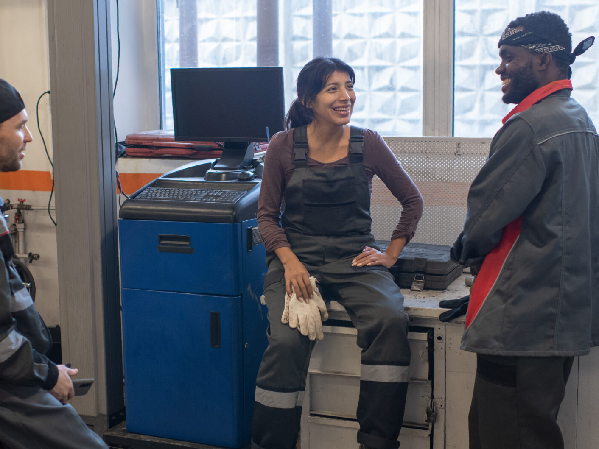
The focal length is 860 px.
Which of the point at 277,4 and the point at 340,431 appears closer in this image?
the point at 340,431

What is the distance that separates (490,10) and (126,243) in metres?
1.85

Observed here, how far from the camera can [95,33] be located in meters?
3.49

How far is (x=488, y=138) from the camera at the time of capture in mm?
3695

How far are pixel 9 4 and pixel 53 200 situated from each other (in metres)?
1.07

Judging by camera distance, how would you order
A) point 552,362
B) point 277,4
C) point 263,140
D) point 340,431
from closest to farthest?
1. point 552,362
2. point 340,431
3. point 263,140
4. point 277,4

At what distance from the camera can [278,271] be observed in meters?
3.09

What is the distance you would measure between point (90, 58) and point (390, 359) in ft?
5.71

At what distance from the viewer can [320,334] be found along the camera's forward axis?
2.94m

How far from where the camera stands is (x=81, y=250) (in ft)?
11.9

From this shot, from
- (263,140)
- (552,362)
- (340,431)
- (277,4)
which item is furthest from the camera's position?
(277,4)

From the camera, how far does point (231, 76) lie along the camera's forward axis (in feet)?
11.8

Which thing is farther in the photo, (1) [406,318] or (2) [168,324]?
(2) [168,324]

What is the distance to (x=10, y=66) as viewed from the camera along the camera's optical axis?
15.1 feet

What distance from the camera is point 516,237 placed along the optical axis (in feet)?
8.00

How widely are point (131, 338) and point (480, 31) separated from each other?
199 cm

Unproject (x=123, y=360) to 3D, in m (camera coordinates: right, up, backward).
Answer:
(-0.77, -0.59, -3.70)

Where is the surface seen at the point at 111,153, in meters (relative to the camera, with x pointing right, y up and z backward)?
(-0.80, 0.30, -3.66)

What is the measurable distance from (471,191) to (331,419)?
101 centimetres

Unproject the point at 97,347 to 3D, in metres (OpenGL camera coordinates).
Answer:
(-0.87, -0.53, -3.65)

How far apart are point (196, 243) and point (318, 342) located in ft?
2.24

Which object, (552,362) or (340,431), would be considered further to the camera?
(340,431)

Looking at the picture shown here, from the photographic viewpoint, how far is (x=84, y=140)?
3.56 meters
